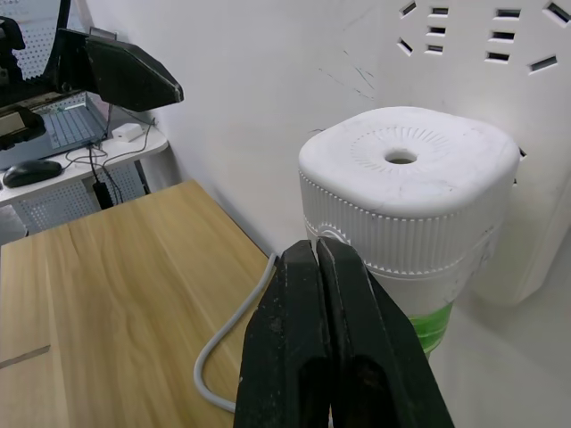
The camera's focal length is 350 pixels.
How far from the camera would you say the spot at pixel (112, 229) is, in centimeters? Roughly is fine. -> Roughly 52 cm.
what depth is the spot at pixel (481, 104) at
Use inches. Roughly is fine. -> Roughly 5 in.
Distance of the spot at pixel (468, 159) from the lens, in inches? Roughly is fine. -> Roughly 4 in.
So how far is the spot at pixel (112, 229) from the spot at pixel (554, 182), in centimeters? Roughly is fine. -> Roughly 54 cm.
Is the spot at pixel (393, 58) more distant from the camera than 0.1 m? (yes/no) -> Yes.
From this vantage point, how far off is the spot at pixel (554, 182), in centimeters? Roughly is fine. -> Roughly 12 cm.
